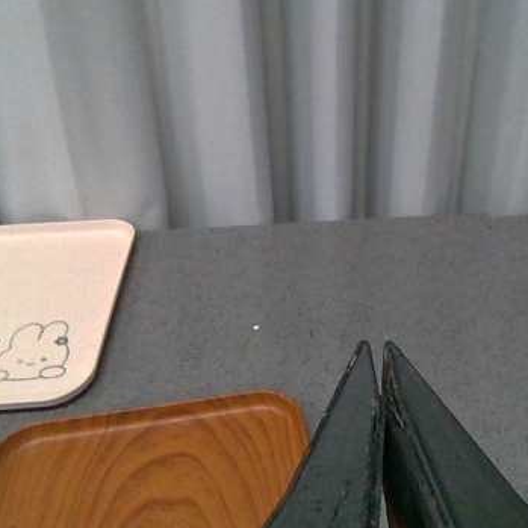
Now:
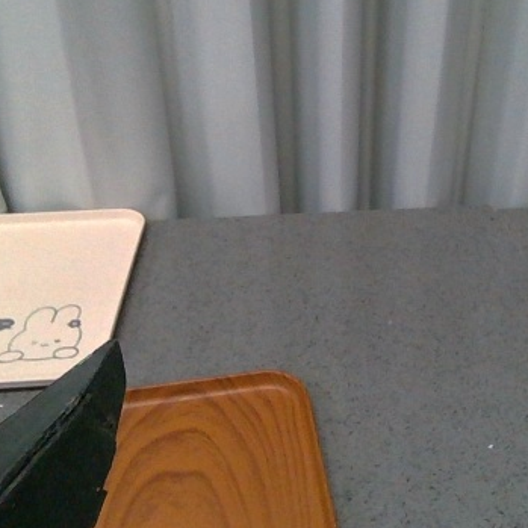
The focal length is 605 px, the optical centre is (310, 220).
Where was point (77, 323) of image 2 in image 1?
[65, 340]
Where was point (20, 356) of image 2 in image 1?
[5, 376]
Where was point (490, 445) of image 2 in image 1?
hidden
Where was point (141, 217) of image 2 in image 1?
[131, 227]
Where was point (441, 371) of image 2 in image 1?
[439, 388]
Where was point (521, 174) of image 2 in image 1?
[519, 181]
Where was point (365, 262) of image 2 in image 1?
[360, 273]
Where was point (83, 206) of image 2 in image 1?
[72, 217]
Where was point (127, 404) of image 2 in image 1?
[115, 427]
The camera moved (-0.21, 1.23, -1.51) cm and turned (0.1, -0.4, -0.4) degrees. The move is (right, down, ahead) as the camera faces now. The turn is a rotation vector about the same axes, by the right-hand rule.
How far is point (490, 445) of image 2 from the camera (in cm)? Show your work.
Same point in image 1: hidden, so can't triangulate
Depth by eye ≈ 42.8 cm
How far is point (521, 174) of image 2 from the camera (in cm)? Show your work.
Same point in image 1: (519, 181)
Lens distortion: small
With the camera's turn undone = (519, 181) rotated by (-0.1, 0.4, 0.4) degrees = (524, 183)
Disparity in y = 183 - 174 = 9 px, too small to triangulate
Depth by eye ≈ 72.3 cm
